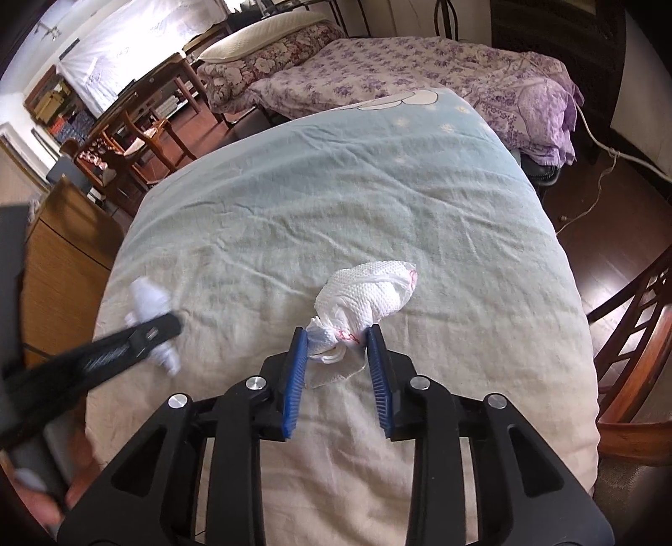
Q1. If you measured from the camera, how much farther would the surface at x=159, y=163 be than the surface at x=410, y=478? [millimeters] Answer in JSON.
A1. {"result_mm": 1634}

Q2. How far back from the lens is the surface at x=153, y=443? [millimeters] Answer in JSON.
A2. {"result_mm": 45}

Q3. I want the one farther from the camera, the surface at x=158, y=298 or the surface at x=227, y=172. Answer in JSON.
A3. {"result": "surface at x=227, y=172"}

Q4. Am I right that the surface at x=266, y=350 is closer to the camera than the surface at x=301, y=261, or not? Answer in JSON.
A4. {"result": true}

Q5. Tell me how far it is between the surface at x=410, y=478 and the surface at x=301, y=261. [millimeters] Answer in JSON.
A5. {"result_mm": 142}

